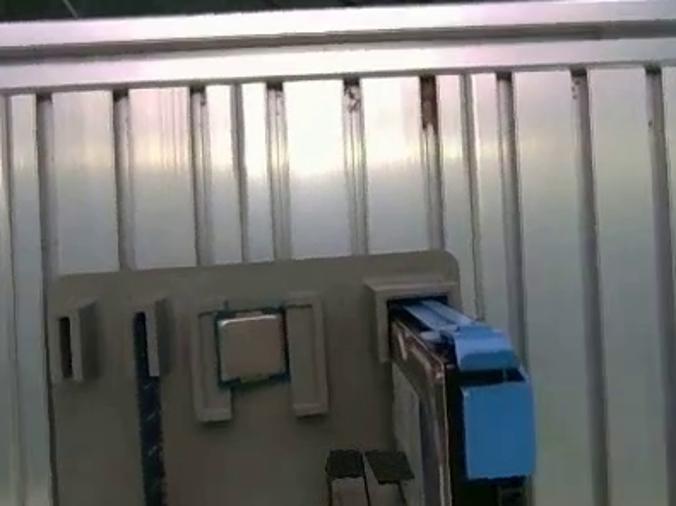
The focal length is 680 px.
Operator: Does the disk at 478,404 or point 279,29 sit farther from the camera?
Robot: That's point 279,29.
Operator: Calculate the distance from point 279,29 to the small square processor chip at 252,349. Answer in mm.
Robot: Around 164 millimetres.
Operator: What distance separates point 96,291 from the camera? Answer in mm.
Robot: Roughly 338 millimetres from the viewpoint.
